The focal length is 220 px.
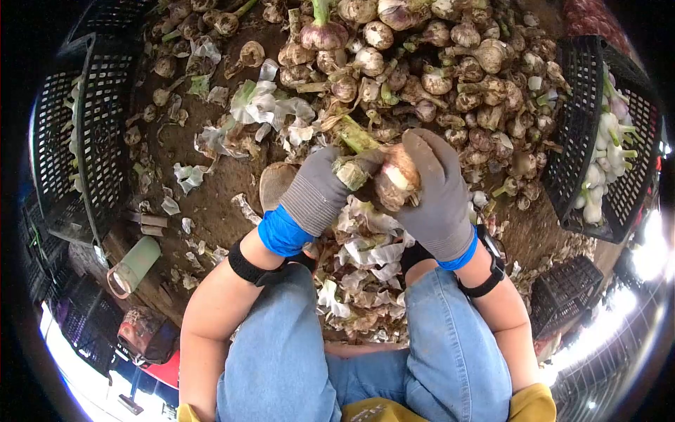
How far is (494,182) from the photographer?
1.530 ft

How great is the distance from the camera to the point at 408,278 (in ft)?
1.150

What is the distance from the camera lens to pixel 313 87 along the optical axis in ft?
0.951

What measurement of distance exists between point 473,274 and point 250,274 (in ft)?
0.855

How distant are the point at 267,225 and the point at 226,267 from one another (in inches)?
2.72

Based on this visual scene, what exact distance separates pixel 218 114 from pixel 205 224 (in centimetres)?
27.8

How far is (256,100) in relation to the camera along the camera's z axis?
0.287m

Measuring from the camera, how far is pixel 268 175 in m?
0.356

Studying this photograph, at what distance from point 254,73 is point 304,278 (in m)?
0.352

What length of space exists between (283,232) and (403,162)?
0.420ft

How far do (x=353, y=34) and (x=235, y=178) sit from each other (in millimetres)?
351

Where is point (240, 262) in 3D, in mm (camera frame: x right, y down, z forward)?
(-109, 54, 197)

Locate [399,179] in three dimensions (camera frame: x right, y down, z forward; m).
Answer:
(0.048, -0.027, 0.192)

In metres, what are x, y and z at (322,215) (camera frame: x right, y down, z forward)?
(-0.022, 0.005, 0.195)

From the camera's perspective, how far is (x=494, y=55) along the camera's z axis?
205 millimetres

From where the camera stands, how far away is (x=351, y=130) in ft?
0.649

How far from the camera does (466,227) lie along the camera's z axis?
0.686 feet

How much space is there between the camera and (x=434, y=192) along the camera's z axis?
181 millimetres
